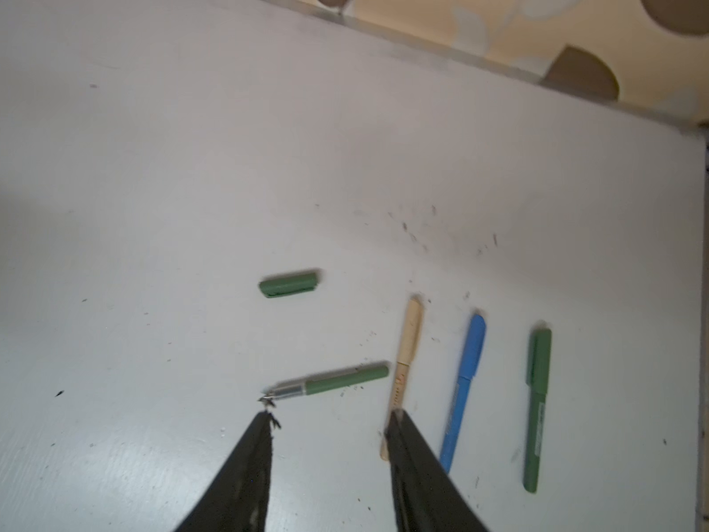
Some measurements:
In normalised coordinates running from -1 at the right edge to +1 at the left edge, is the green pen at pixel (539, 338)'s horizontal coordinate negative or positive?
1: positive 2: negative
2
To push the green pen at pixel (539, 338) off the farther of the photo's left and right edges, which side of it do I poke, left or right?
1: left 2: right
2
